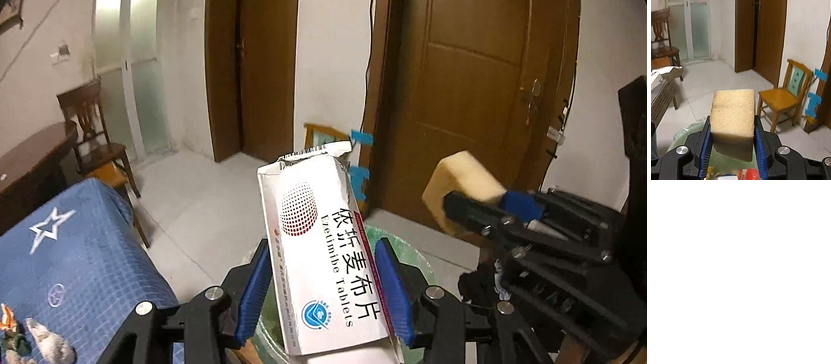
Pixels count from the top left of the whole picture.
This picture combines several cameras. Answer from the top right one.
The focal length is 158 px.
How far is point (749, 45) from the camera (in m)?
2.183
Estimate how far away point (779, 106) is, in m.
1.113
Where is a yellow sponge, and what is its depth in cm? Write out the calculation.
Location: (733, 115)
Endpoints: (710, 123), (754, 125)
Size in pixels = √((754 − 710)² + (125 − 123)²) = 44 px
True size ≈ 3.0 cm
Depth = focal length × true size ÷ size in pixels = 158 × 3.0 ÷ 44 = 10.8 cm
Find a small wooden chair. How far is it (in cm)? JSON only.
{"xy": [785, 97], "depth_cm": 121.1}
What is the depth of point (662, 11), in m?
1.901
